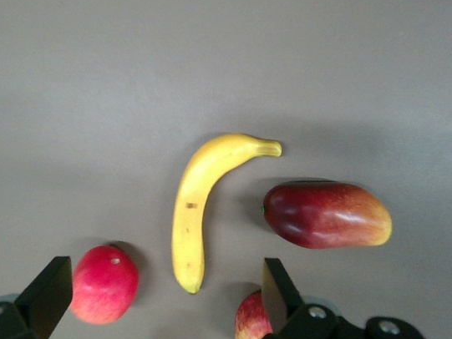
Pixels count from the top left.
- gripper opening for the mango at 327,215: 0.064 meters
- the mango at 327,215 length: 0.117 meters
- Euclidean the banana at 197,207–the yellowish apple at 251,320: 0.122 meters
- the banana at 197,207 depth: 0.335 meters
